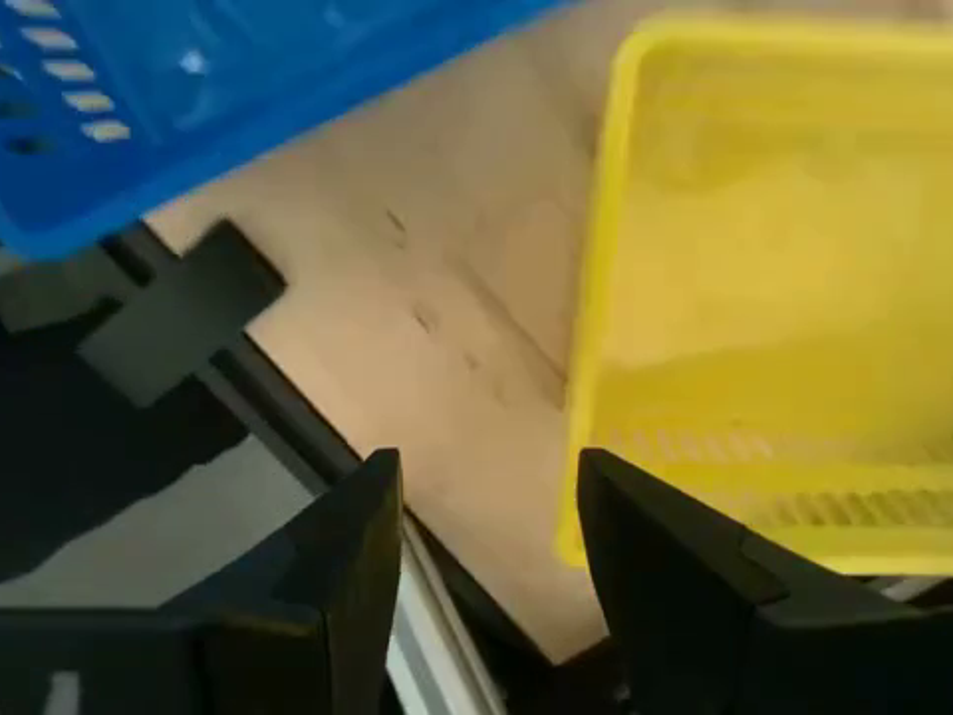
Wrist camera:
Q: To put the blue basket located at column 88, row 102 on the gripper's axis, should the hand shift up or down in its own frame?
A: It's up.
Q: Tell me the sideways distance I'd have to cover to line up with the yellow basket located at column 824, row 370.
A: About 10.5 cm right, I think.
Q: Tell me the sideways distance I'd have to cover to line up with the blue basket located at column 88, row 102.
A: About 9.2 cm left, I think.
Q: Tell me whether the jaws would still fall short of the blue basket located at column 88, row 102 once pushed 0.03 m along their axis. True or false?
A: true
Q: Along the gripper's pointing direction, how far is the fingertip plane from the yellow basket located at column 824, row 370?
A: Around 8.2 cm forward.
